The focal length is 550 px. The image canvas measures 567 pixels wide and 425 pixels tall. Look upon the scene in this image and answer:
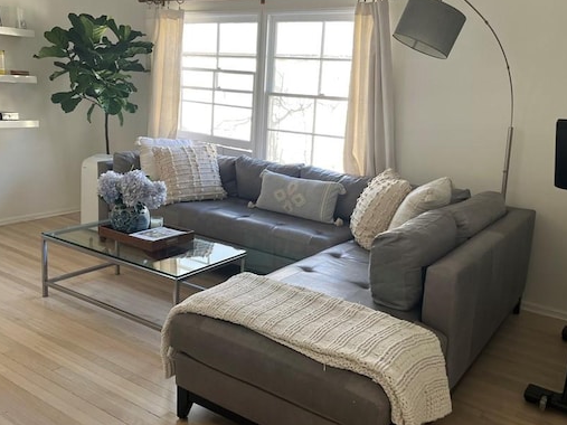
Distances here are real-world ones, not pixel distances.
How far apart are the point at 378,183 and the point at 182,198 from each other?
150 cm

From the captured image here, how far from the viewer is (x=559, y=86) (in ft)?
11.2

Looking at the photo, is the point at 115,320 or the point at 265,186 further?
the point at 265,186

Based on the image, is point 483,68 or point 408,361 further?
point 483,68

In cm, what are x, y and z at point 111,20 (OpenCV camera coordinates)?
(-152, -169, 484)

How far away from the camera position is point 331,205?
3.84m

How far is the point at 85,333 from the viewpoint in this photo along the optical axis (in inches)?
121

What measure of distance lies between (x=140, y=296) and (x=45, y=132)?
250 cm

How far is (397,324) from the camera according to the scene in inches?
84.4

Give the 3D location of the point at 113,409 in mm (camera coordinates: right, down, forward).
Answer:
(-728, 845, 2411)

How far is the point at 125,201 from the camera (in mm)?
3296

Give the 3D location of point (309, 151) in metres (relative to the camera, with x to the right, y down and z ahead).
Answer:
(0.22, -0.51, 4.61)

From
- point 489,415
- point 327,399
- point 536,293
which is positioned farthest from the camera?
point 536,293

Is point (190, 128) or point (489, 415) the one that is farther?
point (190, 128)

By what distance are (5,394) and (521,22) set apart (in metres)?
3.56

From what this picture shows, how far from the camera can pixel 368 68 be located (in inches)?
159

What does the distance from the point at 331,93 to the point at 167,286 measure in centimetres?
198

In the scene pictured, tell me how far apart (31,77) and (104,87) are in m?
0.61

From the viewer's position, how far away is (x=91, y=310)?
3.39 m

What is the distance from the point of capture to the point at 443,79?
3.82 meters

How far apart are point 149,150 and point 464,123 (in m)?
2.37

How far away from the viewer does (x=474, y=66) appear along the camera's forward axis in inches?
145

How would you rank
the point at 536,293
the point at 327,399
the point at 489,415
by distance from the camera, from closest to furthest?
the point at 327,399
the point at 489,415
the point at 536,293
